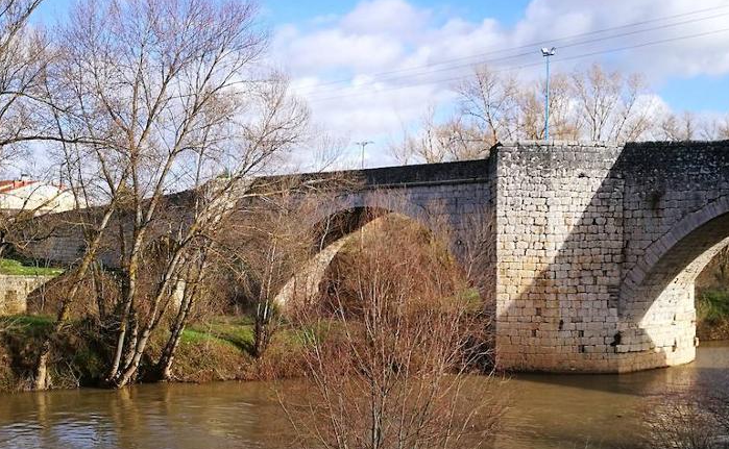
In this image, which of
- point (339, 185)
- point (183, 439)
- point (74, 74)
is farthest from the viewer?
point (339, 185)

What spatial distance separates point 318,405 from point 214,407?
851 centimetres

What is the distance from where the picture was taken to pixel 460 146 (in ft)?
116

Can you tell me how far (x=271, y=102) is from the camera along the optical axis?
17185mm

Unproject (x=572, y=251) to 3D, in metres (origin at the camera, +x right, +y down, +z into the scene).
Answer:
(4.52, 0.59, 18.29)

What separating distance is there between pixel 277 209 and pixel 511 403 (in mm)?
7718

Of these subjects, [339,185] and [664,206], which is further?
[339,185]

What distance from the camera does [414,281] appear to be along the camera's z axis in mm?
12711

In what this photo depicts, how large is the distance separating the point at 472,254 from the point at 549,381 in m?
3.24

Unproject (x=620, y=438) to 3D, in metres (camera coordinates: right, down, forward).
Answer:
(3.86, 3.22, 12.77)

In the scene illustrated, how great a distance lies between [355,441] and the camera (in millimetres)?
6809

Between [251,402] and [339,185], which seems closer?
[251,402]

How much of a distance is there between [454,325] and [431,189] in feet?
41.4

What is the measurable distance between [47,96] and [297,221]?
655 centimetres

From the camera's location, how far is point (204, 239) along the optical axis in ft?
56.6

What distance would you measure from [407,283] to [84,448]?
566 centimetres

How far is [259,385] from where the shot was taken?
17.9 meters

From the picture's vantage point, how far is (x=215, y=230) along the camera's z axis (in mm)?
17085

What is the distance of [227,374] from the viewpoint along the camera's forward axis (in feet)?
61.1

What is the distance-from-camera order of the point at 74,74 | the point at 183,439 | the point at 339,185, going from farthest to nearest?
1. the point at 339,185
2. the point at 74,74
3. the point at 183,439

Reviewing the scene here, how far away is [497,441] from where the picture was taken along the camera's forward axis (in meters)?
12.2

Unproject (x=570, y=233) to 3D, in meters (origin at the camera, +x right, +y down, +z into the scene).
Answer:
(4.50, 0.20, 18.28)

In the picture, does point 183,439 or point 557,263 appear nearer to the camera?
point 183,439
